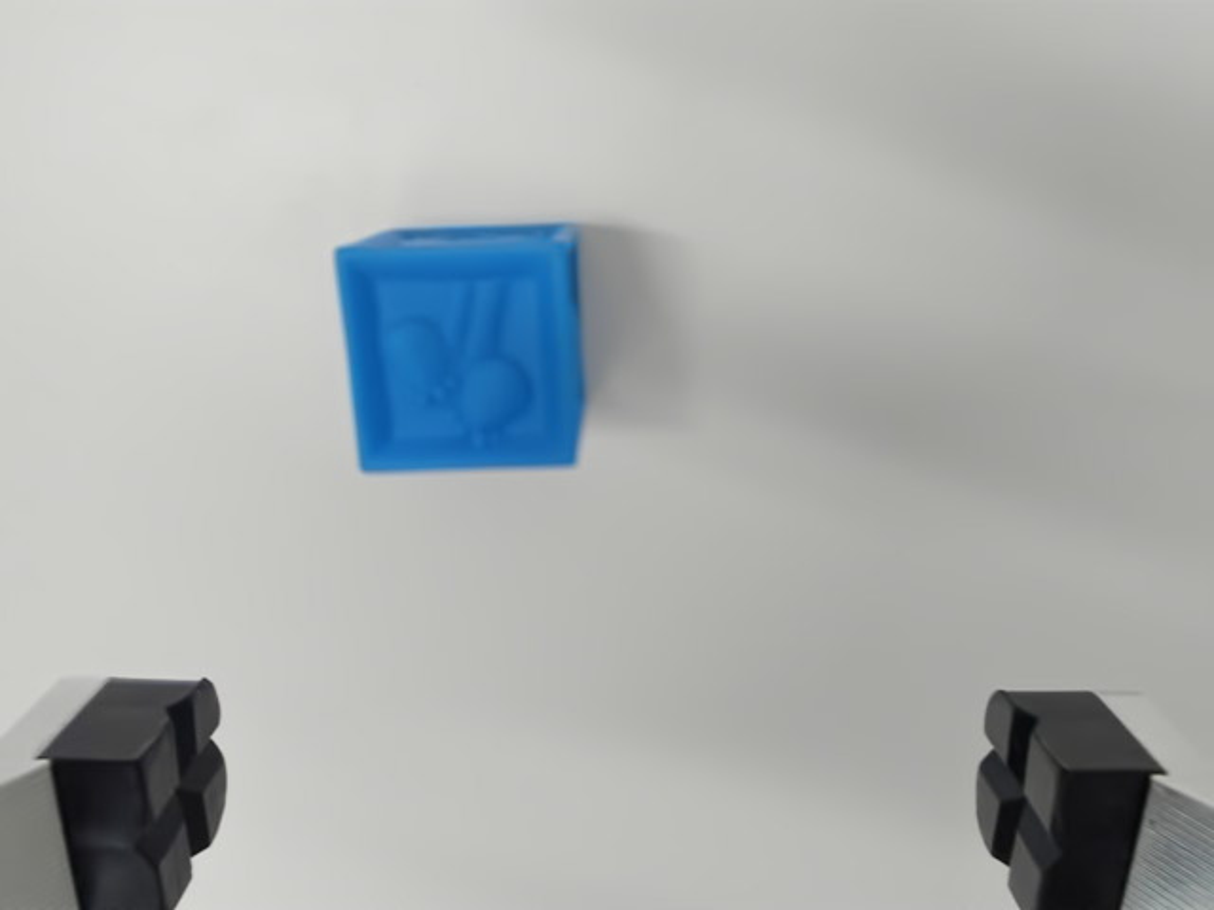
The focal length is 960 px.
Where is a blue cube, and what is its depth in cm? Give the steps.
Position in the image: (461, 313)
Edge pixels: (347, 351), (580, 343)
Apparent span = √((580 - 347)² + (351 - 343)²) = 233 px
True span ≈ 5.6 cm
Distance = focal length · true span / apparent span = 960 · 5.6 / 233 = 23.1 cm
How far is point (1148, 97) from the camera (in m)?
0.26
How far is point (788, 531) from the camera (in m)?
0.29
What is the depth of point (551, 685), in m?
0.31
